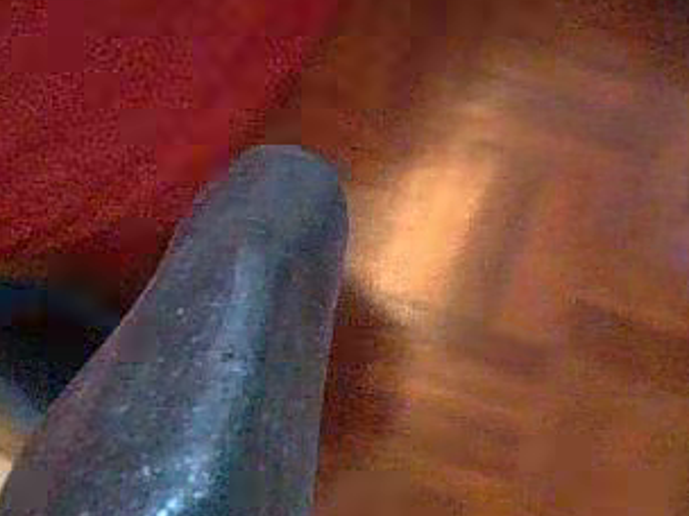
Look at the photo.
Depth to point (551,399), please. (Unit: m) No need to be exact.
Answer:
0.65
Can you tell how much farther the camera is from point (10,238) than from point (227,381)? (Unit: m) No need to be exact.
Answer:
0.44
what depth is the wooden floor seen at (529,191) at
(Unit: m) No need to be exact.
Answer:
0.64
